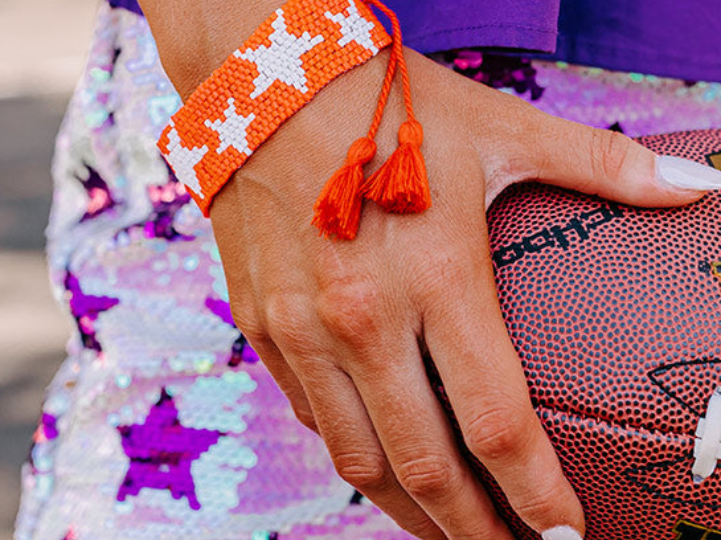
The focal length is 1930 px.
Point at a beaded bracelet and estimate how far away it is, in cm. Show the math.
Position in the image: (285, 90)
Opposite edges: (163, 130), (409, 90)
Span in the image = sqrt((409 - 163)**2 + (130 - 90)**2) = 249 px
Real span ~ 6.8 cm
Depth = focal length * real span / span in the image = 1930 * 6.8 / 249 = 52.7 cm
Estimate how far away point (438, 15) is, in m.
0.58
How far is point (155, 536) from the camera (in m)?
0.62
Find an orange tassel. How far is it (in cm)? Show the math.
Position in the image: (344, 193)
Opposite edges: (330, 236), (364, 138)
Span in the image = sqrt((364 - 330)**2 + (236 - 138)**2) = 104 px
Real span ~ 2.7 cm
Depth = focal length * real span / span in the image = 1930 * 2.7 / 104 = 50.1 cm
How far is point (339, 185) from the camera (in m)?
0.50
